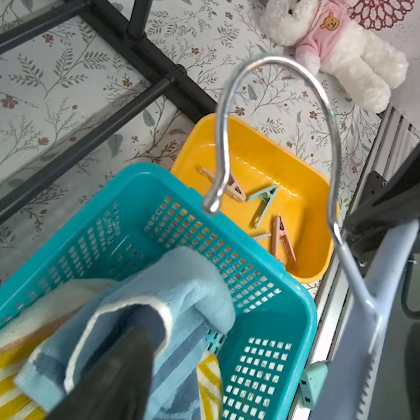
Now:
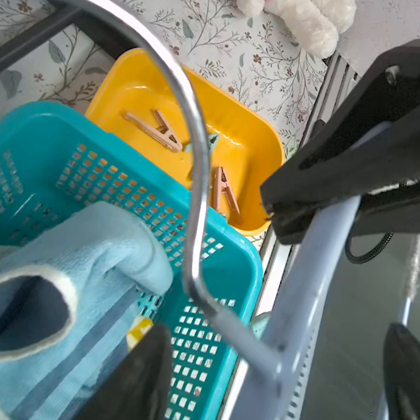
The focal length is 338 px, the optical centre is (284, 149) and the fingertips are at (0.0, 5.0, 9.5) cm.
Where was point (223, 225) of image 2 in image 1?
[281, 271]
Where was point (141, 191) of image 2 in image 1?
[212, 238]
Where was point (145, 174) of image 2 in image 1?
[215, 222]
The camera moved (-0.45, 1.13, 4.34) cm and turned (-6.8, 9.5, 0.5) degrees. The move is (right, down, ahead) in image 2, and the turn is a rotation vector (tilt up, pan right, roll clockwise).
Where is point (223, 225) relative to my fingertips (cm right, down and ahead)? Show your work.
Match in image 1: (281, 271)
Lens distortion: small
Without the rotation = (281, 271) rotated by (6.8, -9.5, -0.5) degrees = (226, 229)
Shift in y = 229 - 225 = 4 px, too small to triangulate
Depth ~ 34.0 cm
Right of the camera ~ -6.1 cm
Down from the camera ~ 7.1 cm
From the fingertips = (right, down, depth) - fingertips = (-6.1, 7.1, 34.0) - (0.0, 5.0, 9.5) = (-6.1, 2.1, 24.5) cm
Would the fingertips close on that exact spot? no
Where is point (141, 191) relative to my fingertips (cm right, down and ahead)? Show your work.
Match in image 1: (212, 238)
Lens distortion: small, but non-square pixels can throw off triangulation
Depth ~ 31.6 cm
Right of the camera ~ -13.3 cm
Down from the camera ~ 3.7 cm
From the fingertips = (right, down, depth) - fingertips = (-13.3, 3.7, 31.6) - (0.0, 5.0, 9.5) = (-13.3, -1.3, 22.1) cm
Would the fingertips close on that exact spot? no
